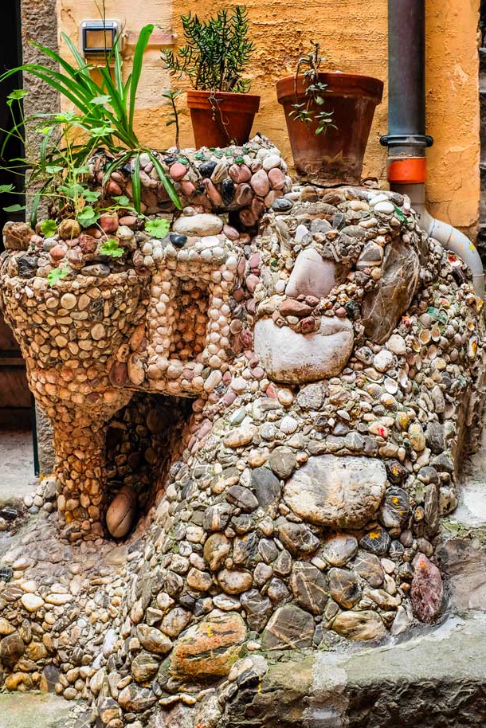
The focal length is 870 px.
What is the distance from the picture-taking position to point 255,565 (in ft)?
7.30

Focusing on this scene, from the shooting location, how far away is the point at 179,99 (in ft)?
10.1

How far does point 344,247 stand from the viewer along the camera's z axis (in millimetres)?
2343

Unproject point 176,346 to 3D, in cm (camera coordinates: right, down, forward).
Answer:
(-20, -5, 266)

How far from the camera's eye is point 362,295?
2.36 metres

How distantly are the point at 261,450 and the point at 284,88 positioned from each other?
1081 mm

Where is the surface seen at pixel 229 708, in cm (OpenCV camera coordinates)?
(-3, 80, 204)

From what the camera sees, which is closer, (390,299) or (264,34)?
(390,299)

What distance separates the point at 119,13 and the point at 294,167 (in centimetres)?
81

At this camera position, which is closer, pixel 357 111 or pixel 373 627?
pixel 373 627

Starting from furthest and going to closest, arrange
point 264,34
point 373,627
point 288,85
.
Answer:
1. point 264,34
2. point 288,85
3. point 373,627

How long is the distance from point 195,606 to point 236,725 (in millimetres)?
328

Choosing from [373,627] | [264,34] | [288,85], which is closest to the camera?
[373,627]

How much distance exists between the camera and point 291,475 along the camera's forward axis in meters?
2.27

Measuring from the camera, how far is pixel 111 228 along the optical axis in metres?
2.51

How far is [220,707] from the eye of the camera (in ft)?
6.79

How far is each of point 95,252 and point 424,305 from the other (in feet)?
3.20

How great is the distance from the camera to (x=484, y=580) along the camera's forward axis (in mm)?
2397

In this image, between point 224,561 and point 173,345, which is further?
point 173,345

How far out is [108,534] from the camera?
2909 mm

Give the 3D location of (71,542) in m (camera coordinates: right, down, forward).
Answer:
(-0.56, 0.58, 2.89)

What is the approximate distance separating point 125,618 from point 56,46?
1981 mm

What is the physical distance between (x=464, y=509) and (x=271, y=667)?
30.2 inches
